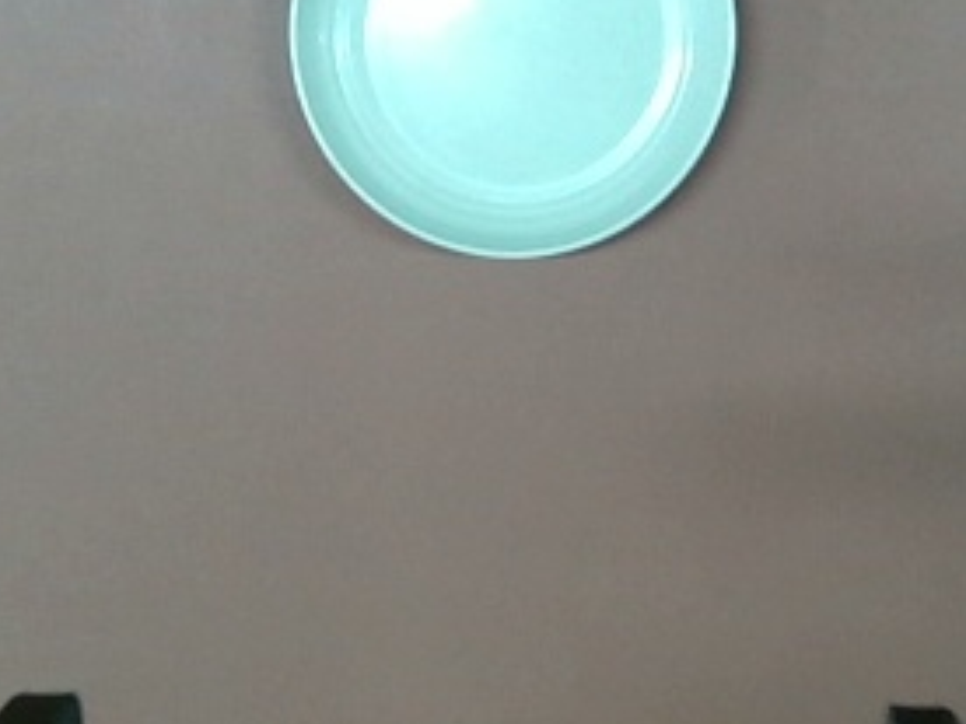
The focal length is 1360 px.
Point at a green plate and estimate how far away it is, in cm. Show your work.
Location: (516, 33)
Edge pixels: (288, 33), (736, 33)
Span in the image = 736 - 288 = 448 px
Real span ≈ 20.1 cm
Distance = focal length × real span / span in the image = 1360 × 20.1 / 448 = 61.0 cm
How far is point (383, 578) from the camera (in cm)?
66.9
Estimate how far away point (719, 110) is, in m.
0.610
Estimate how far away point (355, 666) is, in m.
0.675
